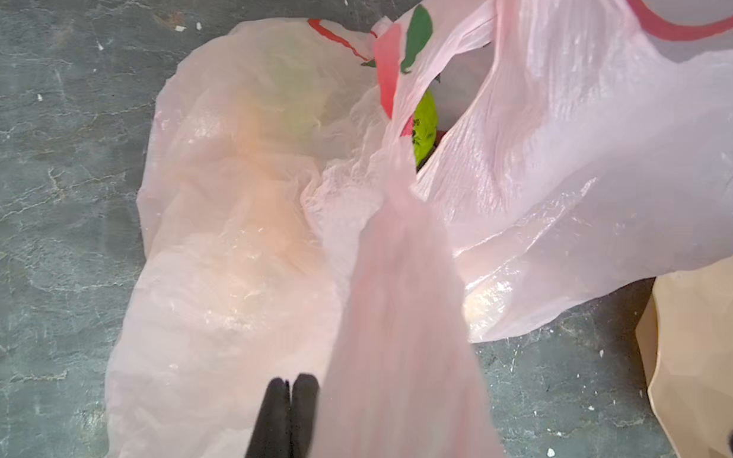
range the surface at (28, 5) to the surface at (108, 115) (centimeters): 9.1
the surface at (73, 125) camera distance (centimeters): 24.5
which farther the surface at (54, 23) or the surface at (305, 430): surface at (54, 23)
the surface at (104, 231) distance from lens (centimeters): 25.8
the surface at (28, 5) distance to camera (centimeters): 22.8
